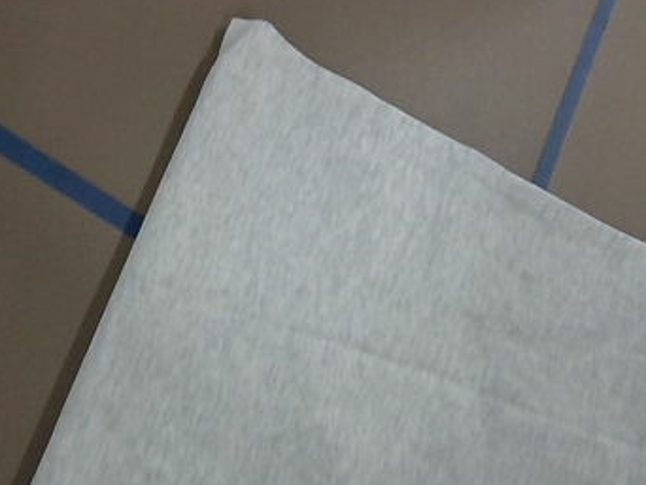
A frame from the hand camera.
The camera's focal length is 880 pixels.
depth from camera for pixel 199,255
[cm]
I'd say 35.3 centimeters.

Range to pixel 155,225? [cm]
It's 34.7 centimeters away.

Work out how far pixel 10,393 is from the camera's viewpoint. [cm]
Pixel 10,393 sits about 31.1 centimeters away.

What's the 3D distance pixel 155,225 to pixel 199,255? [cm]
approx 2.1 centimeters

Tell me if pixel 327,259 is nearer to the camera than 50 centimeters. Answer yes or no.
Yes

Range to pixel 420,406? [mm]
The depth is 390 millimeters.

